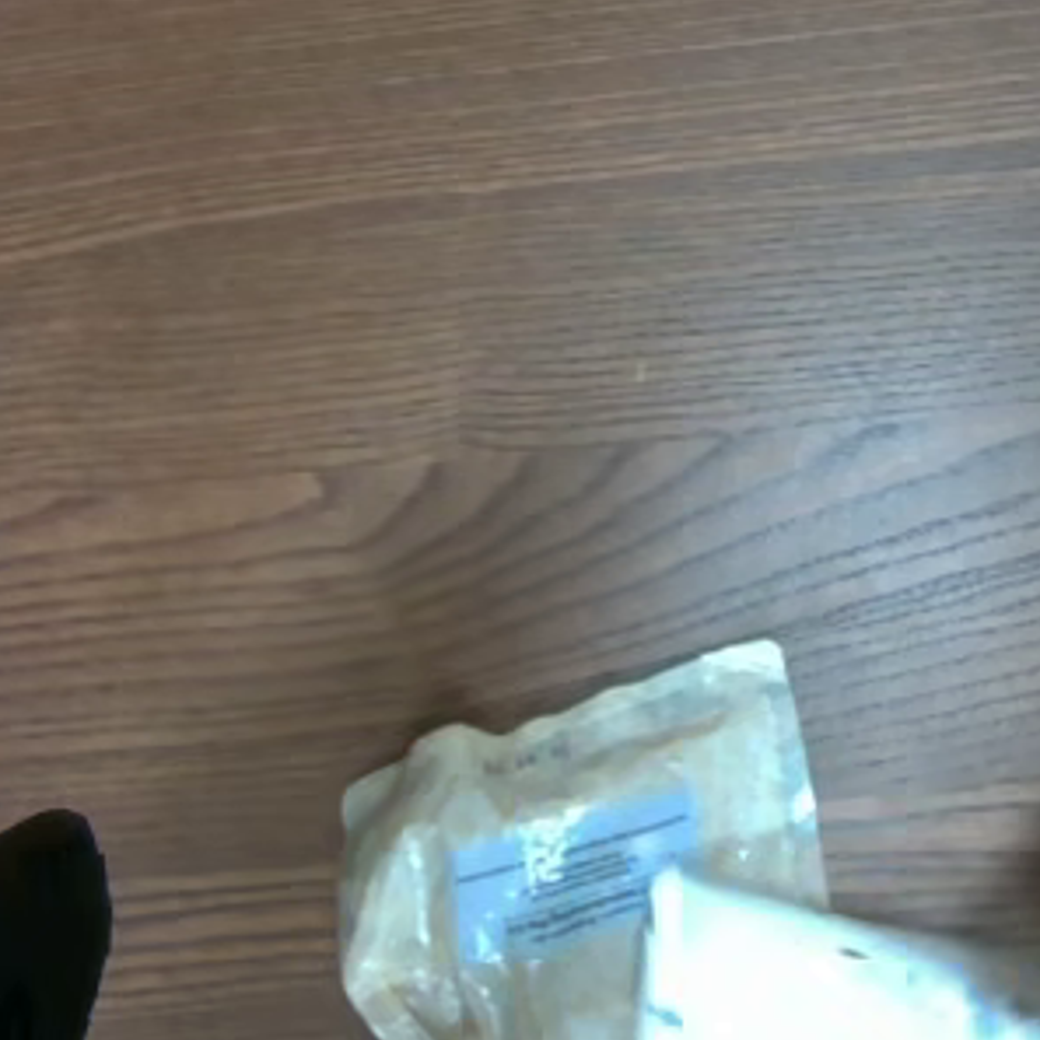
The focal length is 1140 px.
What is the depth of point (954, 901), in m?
0.352
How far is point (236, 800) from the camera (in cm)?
35.4
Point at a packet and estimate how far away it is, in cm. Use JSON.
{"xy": [516, 828], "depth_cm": 33.4}
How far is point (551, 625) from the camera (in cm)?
36.1
